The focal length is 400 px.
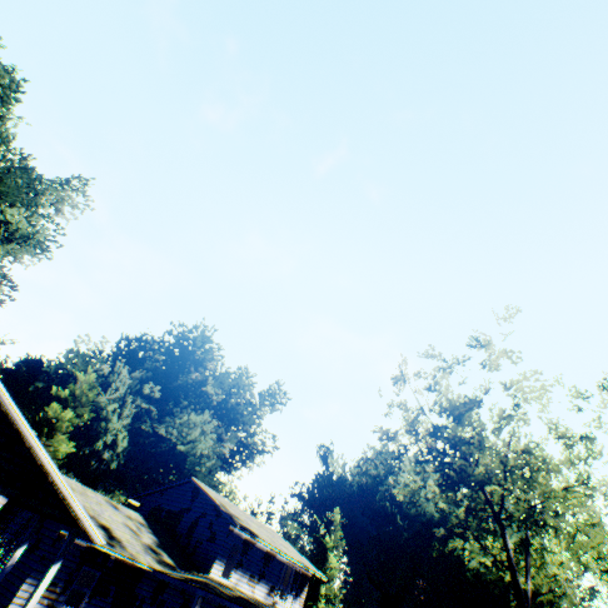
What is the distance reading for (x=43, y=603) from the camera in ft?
61.6

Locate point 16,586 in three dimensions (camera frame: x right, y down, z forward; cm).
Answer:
(-1211, 1193, 1847)

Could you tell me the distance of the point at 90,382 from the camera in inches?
1454

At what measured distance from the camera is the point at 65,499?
12.6m

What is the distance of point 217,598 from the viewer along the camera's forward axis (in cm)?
1967

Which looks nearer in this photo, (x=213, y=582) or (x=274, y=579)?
(x=213, y=582)

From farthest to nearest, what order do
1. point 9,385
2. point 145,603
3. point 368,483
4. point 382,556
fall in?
1. point 368,483
2. point 382,556
3. point 9,385
4. point 145,603

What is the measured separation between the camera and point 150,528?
26.7 meters

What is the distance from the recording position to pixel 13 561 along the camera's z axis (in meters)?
13.9

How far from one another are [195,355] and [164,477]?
13.9 metres

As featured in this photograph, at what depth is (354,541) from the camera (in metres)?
70.7

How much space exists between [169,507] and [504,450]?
23.8 m

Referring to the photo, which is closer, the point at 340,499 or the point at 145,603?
the point at 145,603

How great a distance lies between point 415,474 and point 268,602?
196 ft

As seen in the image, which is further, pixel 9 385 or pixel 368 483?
pixel 368 483

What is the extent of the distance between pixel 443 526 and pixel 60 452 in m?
58.5

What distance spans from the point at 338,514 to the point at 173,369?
31.4 m

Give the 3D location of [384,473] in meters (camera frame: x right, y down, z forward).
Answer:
(14.86, 30.39, 73.63)

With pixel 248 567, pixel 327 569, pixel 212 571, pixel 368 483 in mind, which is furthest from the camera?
pixel 368 483

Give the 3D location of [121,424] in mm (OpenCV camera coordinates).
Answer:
(-17583, 11663, 40868)

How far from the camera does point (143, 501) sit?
33.1 metres

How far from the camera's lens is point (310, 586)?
5355cm

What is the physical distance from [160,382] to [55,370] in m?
10.8
